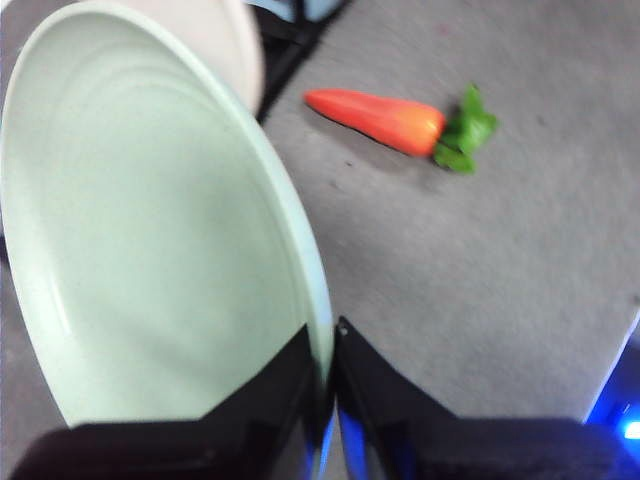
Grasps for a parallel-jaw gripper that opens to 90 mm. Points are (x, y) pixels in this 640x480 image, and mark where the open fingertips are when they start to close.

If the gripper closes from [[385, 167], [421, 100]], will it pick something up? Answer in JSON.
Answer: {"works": true}

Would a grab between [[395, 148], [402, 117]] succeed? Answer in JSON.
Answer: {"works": false, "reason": "too_narrow"}

